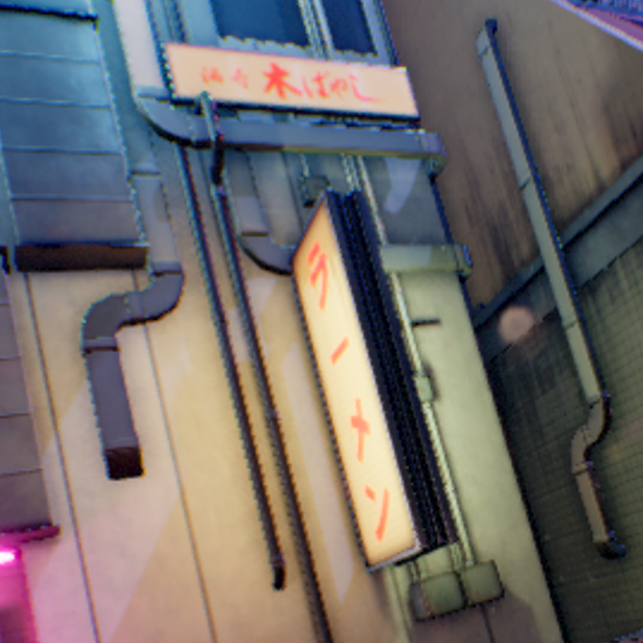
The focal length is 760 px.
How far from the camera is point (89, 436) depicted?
24.9 ft

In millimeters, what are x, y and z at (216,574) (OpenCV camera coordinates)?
(-959, 2406, 7280)

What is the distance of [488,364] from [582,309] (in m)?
2.57

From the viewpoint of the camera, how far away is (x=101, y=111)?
8.56 m

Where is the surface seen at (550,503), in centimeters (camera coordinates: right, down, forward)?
(342, 271, 1081)

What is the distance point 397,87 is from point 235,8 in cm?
207

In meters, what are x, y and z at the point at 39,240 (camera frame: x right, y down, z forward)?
(-2.39, -0.62, 7.79)

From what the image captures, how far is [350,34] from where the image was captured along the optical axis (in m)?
10.8

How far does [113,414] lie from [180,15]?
4698 millimetres

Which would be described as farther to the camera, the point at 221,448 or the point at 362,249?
the point at 221,448

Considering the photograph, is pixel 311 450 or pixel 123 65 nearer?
pixel 311 450

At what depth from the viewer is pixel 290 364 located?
332 inches

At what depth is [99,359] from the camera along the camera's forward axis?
7773 millimetres

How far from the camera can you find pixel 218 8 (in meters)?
10.3

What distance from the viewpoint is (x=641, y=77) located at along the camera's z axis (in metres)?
8.76

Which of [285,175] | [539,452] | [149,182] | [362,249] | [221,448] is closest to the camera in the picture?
[362,249]

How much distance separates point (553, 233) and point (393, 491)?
5086mm

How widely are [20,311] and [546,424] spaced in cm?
679

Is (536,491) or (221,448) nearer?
(221,448)

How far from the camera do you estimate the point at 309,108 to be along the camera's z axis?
9557mm

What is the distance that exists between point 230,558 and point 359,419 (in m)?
1.82

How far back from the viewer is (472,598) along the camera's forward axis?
7417 mm

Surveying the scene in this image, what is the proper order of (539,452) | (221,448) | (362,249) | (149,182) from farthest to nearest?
1. (539,452)
2. (149,182)
3. (221,448)
4. (362,249)
